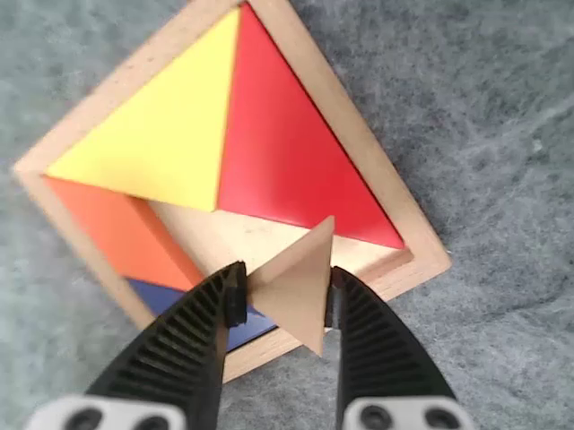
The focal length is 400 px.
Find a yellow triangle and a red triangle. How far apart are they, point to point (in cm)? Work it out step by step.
Yellow triangle: at (156, 150), depth ≈ 14.6 cm
Red triangle: at (288, 172), depth ≈ 14.0 cm
Offset in the image plane ≈ 4.9 cm
Depth offset = 14.6 - 14.0 = 0.6 cm
Distance = √(offset in the image plane² + depth offset²) = √(4.9² + 0.6²) = 4.9 cm
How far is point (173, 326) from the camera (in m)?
0.097
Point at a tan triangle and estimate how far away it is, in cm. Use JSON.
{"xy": [288, 287], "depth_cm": 11.1}
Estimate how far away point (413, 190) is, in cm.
14.4
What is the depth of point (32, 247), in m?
0.180
